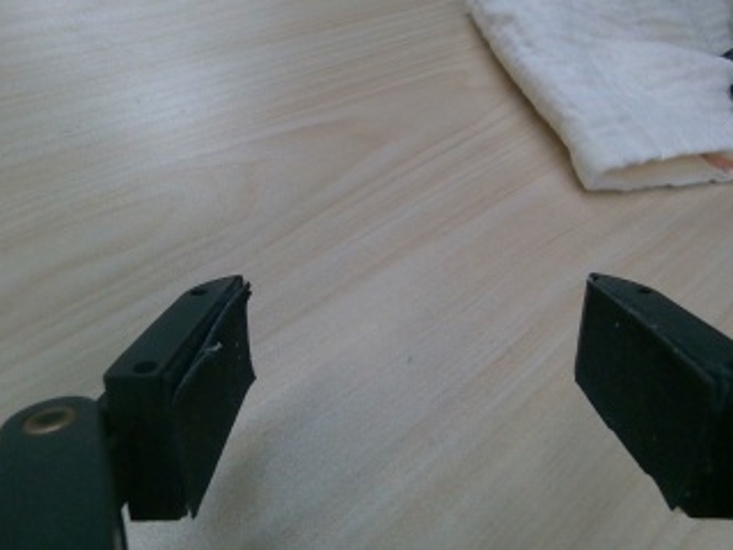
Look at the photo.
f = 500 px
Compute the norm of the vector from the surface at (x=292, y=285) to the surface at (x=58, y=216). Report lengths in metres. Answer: 0.08 metres
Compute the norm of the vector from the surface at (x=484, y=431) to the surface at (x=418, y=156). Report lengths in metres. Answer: 0.11 metres
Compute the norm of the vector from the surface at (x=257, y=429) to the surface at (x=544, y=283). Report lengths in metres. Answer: 0.11 metres
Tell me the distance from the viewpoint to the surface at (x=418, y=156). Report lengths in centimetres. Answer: 21 centimetres
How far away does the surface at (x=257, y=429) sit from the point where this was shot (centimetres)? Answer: 13 centimetres
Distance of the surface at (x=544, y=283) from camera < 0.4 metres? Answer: Yes
